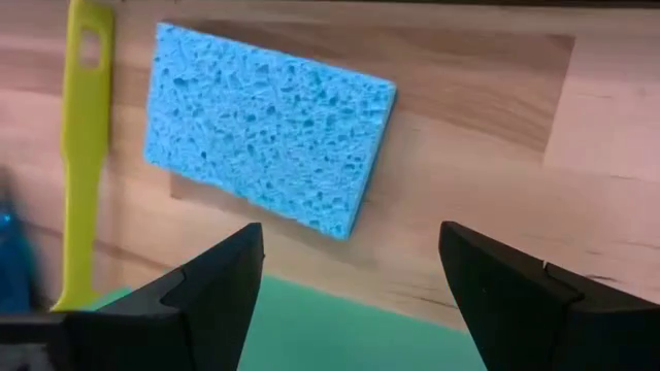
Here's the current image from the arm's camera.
Depth estimate for the spot at pixel (x=136, y=59), please. -> 16.6 cm
how far away is the spot at pixel (x=339, y=305) from the camera in this shot -> 15.2 cm
From the camera, how far is the spot at pixel (x=53, y=247)? -> 20.9 cm
how far between the spot at pixel (x=520, y=345) and the spot at pixel (x=53, y=247) -> 25.4 cm
depth of the spot at pixel (x=520, y=345) -> 7.2 cm
Can you tell how far the spot at pixel (x=489, y=213) is from the camera? -> 12.6 cm
If you measured straight from the spot at pixel (x=136, y=59) to the spot at pixel (x=489, y=213) with a ruler, what would you get? -> 17.7 cm
